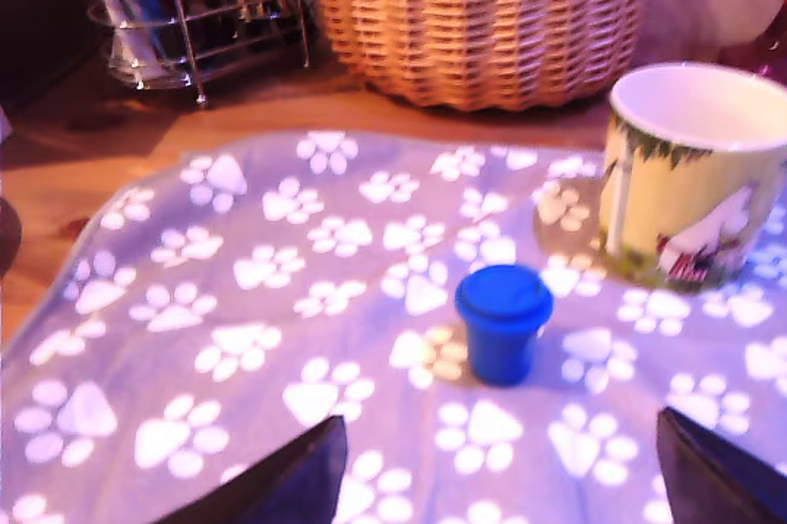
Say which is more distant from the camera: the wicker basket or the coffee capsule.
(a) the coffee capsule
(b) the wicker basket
(b) the wicker basket
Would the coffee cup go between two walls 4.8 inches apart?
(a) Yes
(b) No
(a) Yes
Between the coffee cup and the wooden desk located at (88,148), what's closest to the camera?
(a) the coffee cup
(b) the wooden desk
(a) the coffee cup
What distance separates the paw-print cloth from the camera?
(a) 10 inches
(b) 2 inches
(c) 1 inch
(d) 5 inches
(a) 10 inches
